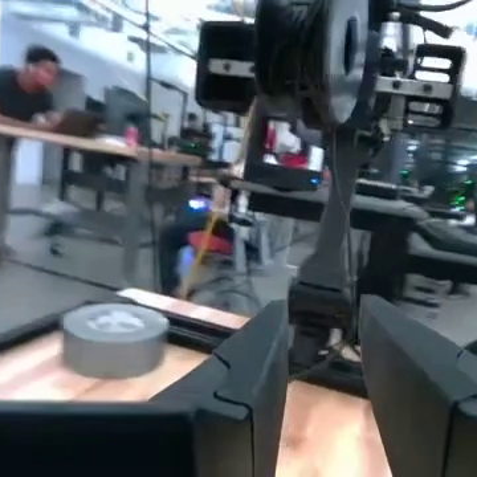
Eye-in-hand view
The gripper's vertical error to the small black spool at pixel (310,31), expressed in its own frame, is 0.08 metres up.
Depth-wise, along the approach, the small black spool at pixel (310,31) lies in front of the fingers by 0.15 metres.
